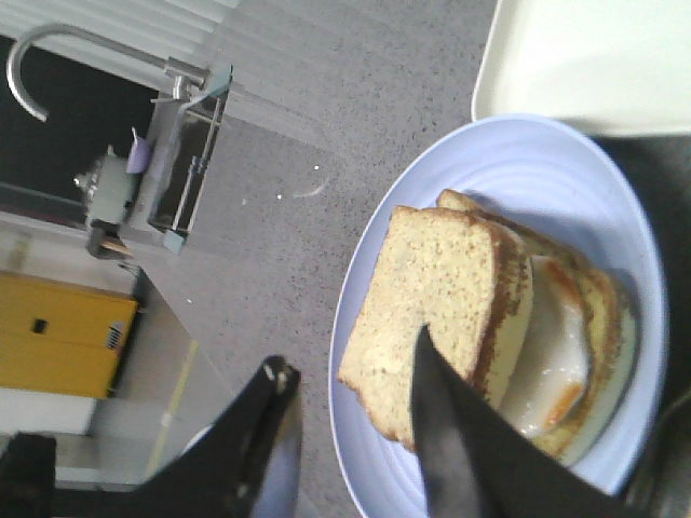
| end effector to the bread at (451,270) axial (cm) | 11.3 |
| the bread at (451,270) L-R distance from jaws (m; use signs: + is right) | +0.043 |
